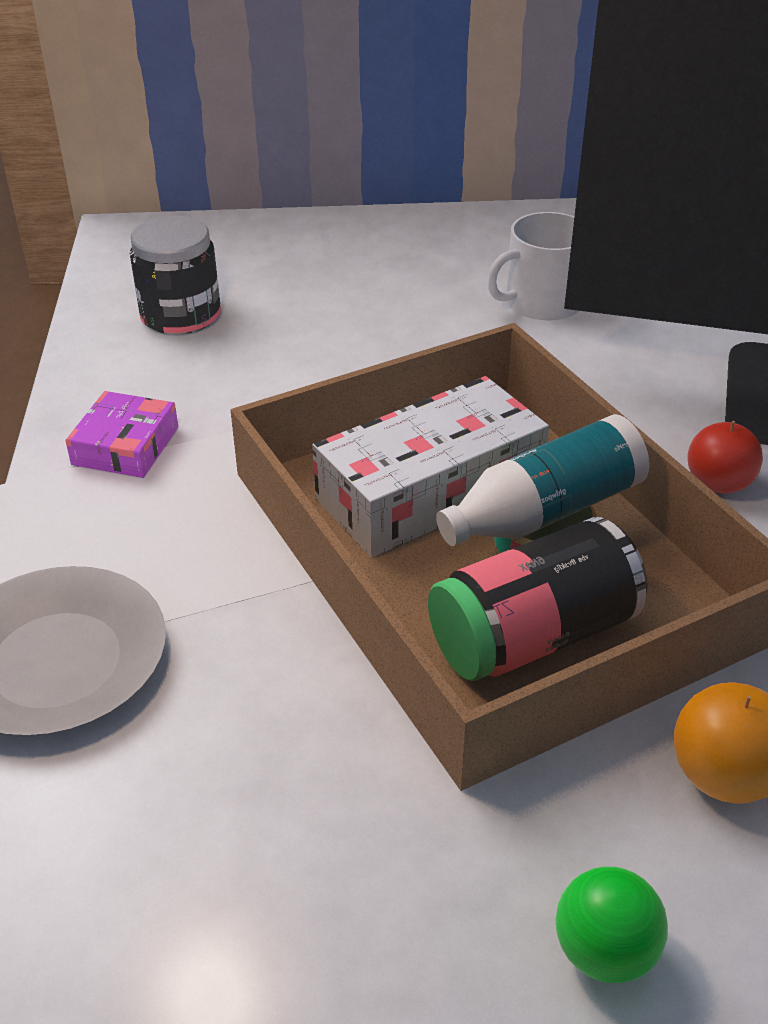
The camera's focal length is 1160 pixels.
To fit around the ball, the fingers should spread 65 mm.
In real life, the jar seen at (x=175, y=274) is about 125 mm long.
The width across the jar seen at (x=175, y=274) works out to 86 mm.
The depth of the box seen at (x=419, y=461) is 987 mm.
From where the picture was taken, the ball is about 672 mm away.
